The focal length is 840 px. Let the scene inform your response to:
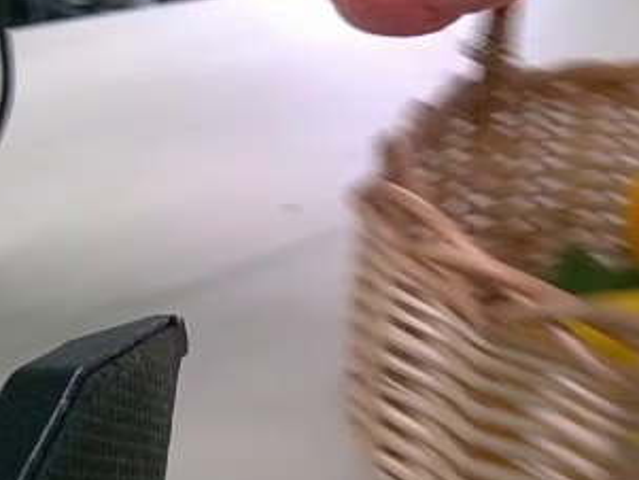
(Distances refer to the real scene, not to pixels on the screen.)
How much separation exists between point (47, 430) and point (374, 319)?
0.160 metres

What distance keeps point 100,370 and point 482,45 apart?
0.772ft

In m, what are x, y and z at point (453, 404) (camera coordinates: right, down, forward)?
(0.033, 0.040, 0.200)

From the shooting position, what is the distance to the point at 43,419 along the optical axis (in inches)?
2.75

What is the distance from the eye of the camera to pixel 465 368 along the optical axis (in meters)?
0.192

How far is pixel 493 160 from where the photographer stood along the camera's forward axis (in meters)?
0.303

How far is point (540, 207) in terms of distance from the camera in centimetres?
32.1

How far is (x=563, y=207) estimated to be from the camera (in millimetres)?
325

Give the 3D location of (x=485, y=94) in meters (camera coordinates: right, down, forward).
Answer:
(0.058, -0.051, 0.294)

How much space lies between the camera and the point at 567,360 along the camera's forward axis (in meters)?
0.170

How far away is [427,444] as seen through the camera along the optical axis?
213mm

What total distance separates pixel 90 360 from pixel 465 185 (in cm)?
23.2

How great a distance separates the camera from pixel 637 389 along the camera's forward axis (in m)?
0.163

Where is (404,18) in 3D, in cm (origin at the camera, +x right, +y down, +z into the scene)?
(2.1, -5.3, 20.4)

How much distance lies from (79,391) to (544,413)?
0.128m

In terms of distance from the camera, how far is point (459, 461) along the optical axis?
0.202 m

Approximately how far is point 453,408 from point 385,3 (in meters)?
0.098
